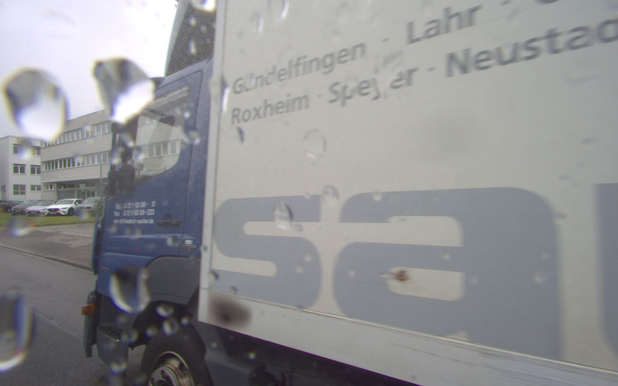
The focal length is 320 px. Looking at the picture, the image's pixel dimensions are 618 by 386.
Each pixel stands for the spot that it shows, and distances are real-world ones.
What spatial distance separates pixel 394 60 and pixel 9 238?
17.7m

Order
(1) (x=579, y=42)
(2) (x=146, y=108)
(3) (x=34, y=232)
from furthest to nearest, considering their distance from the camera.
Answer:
(3) (x=34, y=232), (2) (x=146, y=108), (1) (x=579, y=42)

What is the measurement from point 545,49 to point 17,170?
289 ft

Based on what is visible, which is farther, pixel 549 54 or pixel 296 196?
pixel 296 196

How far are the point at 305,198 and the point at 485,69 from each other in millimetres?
789

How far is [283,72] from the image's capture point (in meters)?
1.28

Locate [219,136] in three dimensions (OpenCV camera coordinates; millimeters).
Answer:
(-482, -290, 1717)

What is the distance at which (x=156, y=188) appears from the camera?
2226 millimetres

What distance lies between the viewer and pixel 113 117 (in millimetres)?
2291

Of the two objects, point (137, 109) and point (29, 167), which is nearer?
point (137, 109)

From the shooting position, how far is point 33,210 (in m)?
26.9

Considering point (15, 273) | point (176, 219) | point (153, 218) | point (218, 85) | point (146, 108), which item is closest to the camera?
point (218, 85)

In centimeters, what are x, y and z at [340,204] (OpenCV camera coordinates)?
(16, 6, 157)

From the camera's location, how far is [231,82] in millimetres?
1474

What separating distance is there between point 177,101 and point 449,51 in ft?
6.86

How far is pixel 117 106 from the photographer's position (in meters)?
2.38

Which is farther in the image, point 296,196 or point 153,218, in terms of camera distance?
point 153,218

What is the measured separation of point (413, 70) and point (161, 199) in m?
1.79

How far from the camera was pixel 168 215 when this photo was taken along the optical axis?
2.10 metres

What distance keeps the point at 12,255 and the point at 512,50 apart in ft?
41.4

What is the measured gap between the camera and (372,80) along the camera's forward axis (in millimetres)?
1344

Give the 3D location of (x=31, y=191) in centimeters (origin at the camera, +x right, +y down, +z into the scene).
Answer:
(-5360, -29, 6120)

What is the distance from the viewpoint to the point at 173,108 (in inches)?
105
